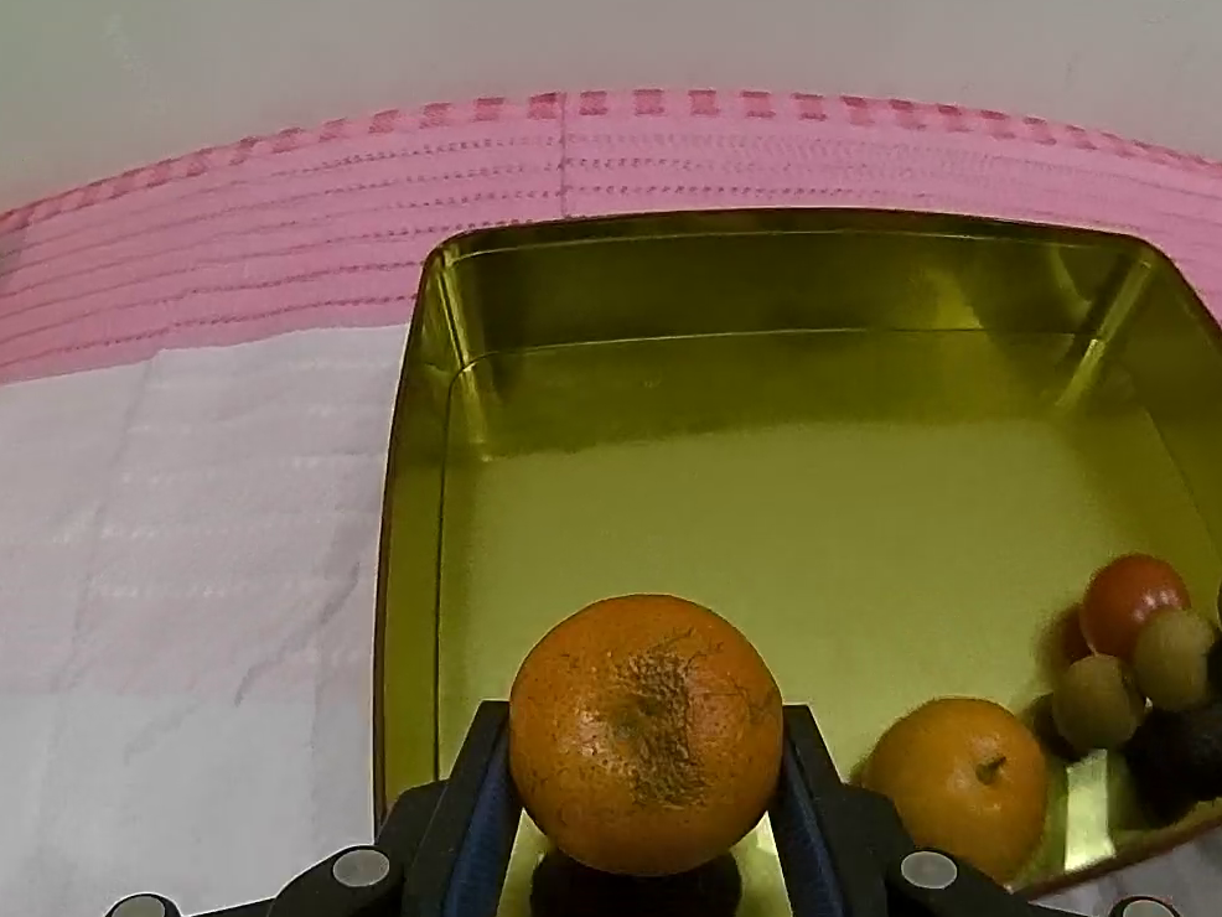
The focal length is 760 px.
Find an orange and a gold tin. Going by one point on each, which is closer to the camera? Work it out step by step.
Orange: at (645, 734), depth ≈ 9.5 cm
Gold tin: at (762, 381), depth ≈ 22.6 cm
Compare the depths: 9.5 < 22.6
Closer: orange
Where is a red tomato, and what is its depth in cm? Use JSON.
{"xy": [1134, 597], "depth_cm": 16.0}
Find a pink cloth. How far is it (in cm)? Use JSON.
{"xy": [267, 232], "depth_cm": 27.4}
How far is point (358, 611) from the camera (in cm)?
18.4
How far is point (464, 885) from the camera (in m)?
0.078
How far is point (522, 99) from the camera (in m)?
0.320
